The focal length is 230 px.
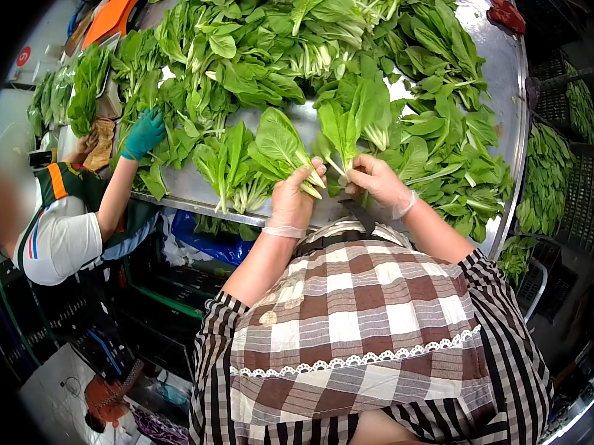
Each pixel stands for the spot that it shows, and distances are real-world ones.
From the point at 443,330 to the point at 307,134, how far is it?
0.45m

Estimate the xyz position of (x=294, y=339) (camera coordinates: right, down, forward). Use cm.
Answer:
(-0.4, 11.2, 19.8)

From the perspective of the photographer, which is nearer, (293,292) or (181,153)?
(293,292)

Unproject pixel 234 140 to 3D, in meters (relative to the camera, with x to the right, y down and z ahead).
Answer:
(-0.139, -0.176, 0.458)

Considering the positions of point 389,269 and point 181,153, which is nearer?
point 389,269

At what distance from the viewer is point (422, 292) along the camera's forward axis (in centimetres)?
19.6

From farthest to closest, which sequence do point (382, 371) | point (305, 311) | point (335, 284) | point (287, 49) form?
point (287, 49)
point (335, 284)
point (305, 311)
point (382, 371)

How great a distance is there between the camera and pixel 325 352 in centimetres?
18.0

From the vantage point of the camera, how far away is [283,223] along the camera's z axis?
0.37m

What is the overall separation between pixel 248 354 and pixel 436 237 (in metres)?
0.32

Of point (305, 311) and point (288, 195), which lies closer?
point (305, 311)

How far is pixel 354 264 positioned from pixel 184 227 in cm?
76.1

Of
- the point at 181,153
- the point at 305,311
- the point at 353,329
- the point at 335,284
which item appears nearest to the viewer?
the point at 353,329

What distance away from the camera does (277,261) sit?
0.36 metres

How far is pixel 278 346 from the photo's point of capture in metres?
0.20

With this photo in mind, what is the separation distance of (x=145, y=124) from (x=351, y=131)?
0.46 m

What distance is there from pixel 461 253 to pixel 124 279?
5.508 feet

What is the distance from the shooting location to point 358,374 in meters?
0.15

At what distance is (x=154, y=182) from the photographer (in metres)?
0.55

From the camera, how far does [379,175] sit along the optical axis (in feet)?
1.20

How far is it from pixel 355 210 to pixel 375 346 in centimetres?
26.5

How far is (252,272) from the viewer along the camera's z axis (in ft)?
1.15

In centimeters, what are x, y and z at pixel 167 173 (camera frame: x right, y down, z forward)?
(-36.7, -13.5, 55.7)
